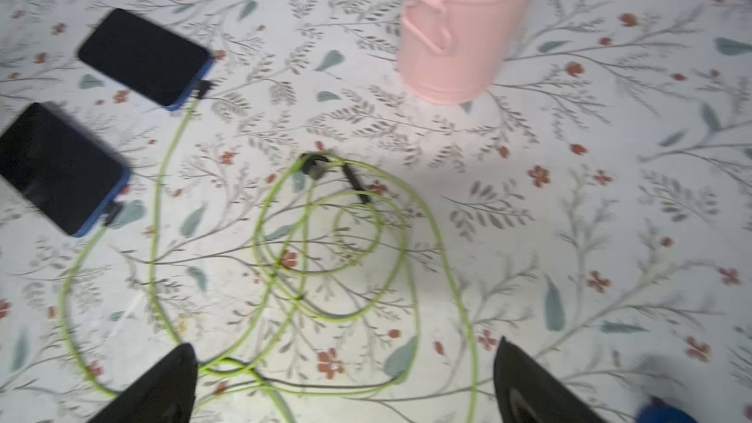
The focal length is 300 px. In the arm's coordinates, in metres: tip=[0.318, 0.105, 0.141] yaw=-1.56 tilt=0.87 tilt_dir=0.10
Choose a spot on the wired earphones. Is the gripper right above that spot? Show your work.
Wired earphones: at (343, 318)
Spot straight below the gripper: (369, 344)
Gap right in the picture ≈ -0.019 m
Gap up in the picture ≈ 0.016 m
Picture right, in the arm's axes = (cos(yaw), sin(yaw)) = (cos(-1.56), sin(-1.56)) = (0.011, -1.000)
Picture up, in the arm's axes = (-sin(yaw), cos(yaw)) = (1.000, 0.011)
Move = gap right × picture right + gap up × picture up = -0.019 × (0.011, -1.000) + 0.016 × (1.000, 0.011) = (0.016, 0.019) m
Target = tip + move = (0.318, 0.105) + (0.016, 0.019) = (0.334, 0.124) m
Length of the move = √(0.016² + 0.019²) = 0.025 m
Lined up (within 0.02 m)? 0.025 ≥ 0.02, so no
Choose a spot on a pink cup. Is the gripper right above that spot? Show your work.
Pink cup: at (459, 43)
Spot straight below the gripper: (369, 344)
Gap right in the picture ≈ 0.065 m
Gap up in the picture ≈ 0.173 m
Picture right, in the arm's axes = (cos(yaw), sin(yaw)) = (cos(-1.56), sin(-1.56)) = (0.011, -1.000)
Picture up, in the arm's axes = (-sin(yaw), cos(yaw)) = (1.000, 0.011)
Move = gap right × picture right + gap up × picture up = 0.065 × (0.011, -1.000) + 0.173 × (1.000, 0.011) = (0.174, -0.063) m
Target = tip + move = (0.318, 0.105) + (0.174, -0.063) = (0.492, 0.042) m
Length of the move = √(0.174² + (-0.063)²) = 0.185 m
Lined up (within 0.02 m)? 0.185 ≥ 0.02, so no
